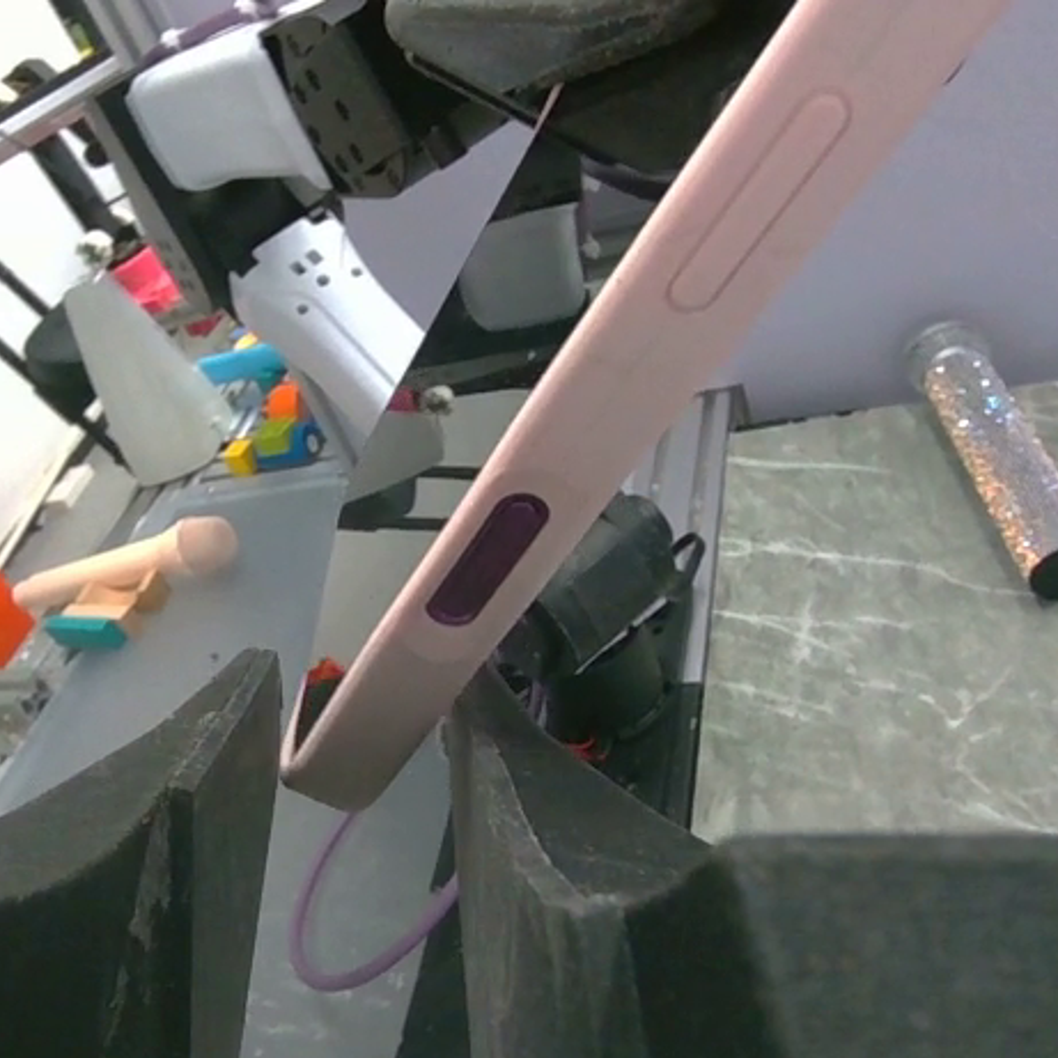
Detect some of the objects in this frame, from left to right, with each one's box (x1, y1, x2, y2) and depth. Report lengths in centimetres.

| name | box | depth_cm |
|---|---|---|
| wooden rolling pin | [14, 516, 236, 613] | 80.5 |
| wooden block | [44, 615, 126, 649] | 82.3 |
| wooden block | [252, 418, 296, 466] | 89.7 |

